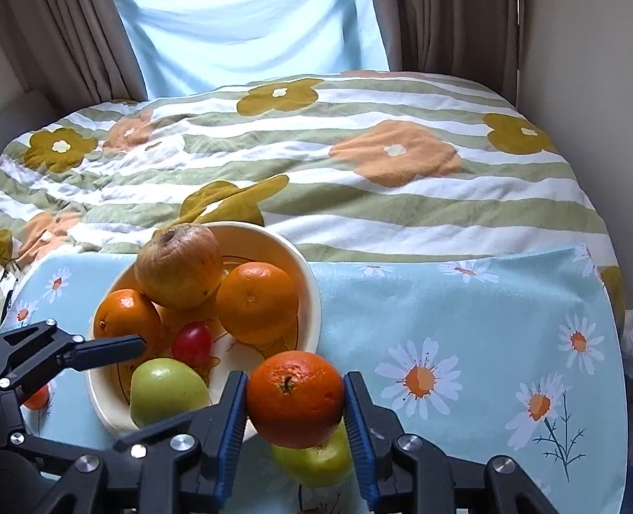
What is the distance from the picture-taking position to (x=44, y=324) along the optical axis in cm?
15.0

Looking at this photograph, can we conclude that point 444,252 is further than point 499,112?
No

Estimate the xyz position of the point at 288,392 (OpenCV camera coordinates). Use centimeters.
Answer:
(-0.9, 4.3, 9.7)

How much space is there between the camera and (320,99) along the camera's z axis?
864 millimetres

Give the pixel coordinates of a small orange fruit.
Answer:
[37,396]

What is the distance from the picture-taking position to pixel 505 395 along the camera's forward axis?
186mm

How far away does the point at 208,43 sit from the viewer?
3.802 ft

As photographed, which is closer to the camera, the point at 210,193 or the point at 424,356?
the point at 424,356

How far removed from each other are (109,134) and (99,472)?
4.398 ft

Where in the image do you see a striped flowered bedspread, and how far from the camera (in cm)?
(343, 152), 69.3 cm

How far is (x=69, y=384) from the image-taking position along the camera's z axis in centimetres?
22.6

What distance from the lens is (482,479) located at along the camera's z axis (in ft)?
0.20

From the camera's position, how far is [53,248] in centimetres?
66.1

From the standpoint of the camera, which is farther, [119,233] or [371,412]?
[119,233]

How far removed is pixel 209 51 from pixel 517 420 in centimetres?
159.0

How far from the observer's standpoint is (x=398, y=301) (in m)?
0.25

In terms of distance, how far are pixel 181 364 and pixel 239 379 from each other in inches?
4.03

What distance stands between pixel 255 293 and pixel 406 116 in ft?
2.46

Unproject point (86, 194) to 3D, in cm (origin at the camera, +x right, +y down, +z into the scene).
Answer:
(-71.8, -22.7, 81.9)
